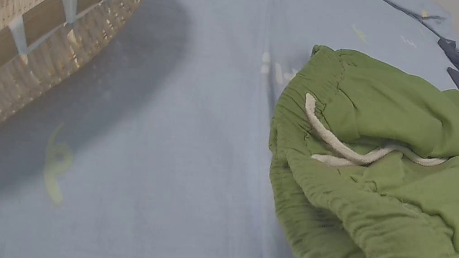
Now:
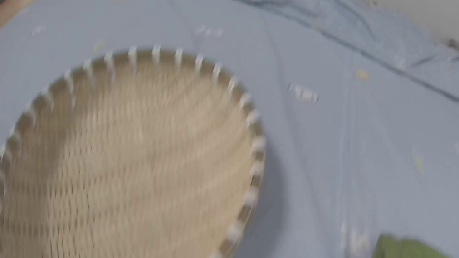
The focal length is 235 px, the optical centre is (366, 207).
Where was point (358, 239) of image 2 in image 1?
[285, 74]
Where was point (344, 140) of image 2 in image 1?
[267, 3]
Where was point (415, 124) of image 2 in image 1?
[352, 10]
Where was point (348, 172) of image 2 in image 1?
[272, 24]
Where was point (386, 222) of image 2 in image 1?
hidden
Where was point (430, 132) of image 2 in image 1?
[370, 19]
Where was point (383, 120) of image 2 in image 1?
out of view
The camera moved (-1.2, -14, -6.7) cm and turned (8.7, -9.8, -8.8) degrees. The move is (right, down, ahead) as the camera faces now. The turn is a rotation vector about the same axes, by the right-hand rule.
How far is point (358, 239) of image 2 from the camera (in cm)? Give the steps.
Match in image 1: (285, 74)
Lens distortion: too large to triangulate
Depth by eye ~ 29.2 cm
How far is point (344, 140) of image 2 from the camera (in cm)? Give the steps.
Match in image 1: (267, 3)
Lens distortion: too large to triangulate
Depth by eye ~ 35.7 cm
